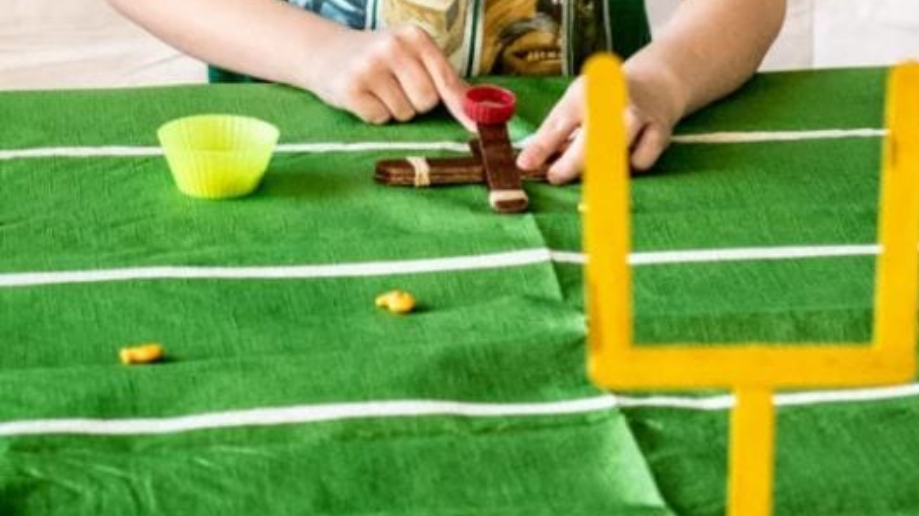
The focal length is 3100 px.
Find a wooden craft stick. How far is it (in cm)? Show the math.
Position in the image: (440, 172)
Edges: (376, 171), (548, 172)
Span in pixels = sqrt((548 - 376)^2 + (172 - 171)^2) = 172 px
Actual span ≈ 9.5 cm
Distance = focal length * actual span / span in pixels = 3100 * 9.5 / 172 = 171.2 cm
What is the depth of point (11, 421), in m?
1.45
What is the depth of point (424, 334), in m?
1.54
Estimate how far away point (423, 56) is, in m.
1.80
